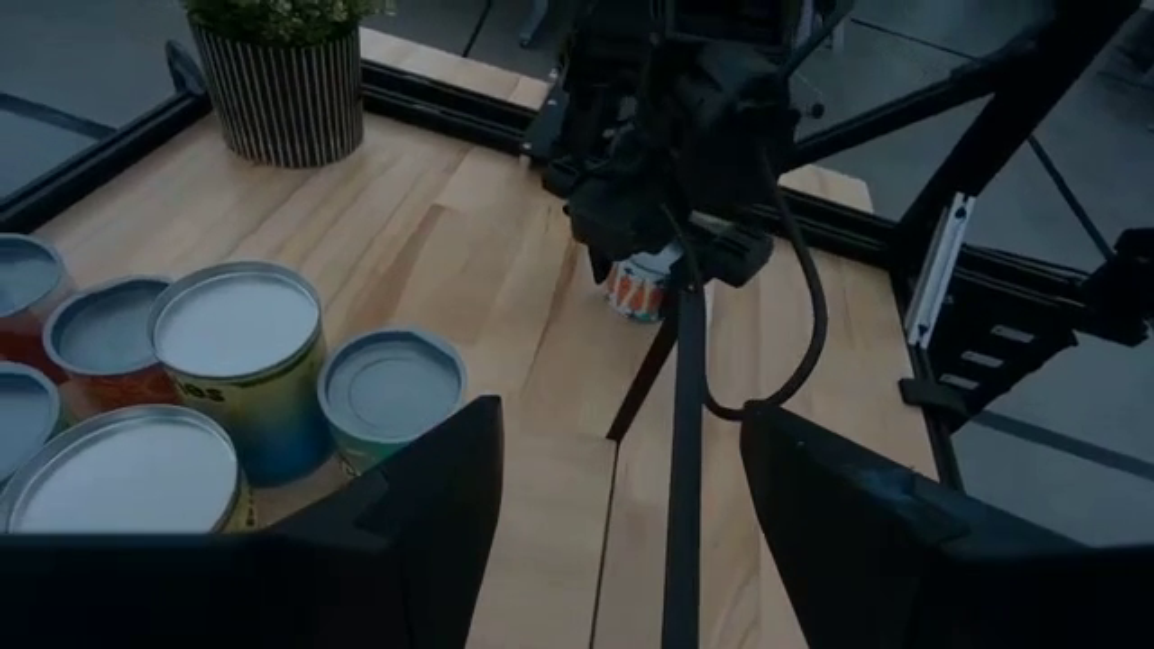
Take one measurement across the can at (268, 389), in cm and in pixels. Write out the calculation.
Actual span: about 11.3 cm
Edge pixels: (208, 269), (309, 471)
Span in the image = sqrt((309 - 208)^2 + (471 - 269)^2) = 226 px
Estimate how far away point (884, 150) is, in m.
2.648
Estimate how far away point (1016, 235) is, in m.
2.435
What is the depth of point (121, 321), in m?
0.287
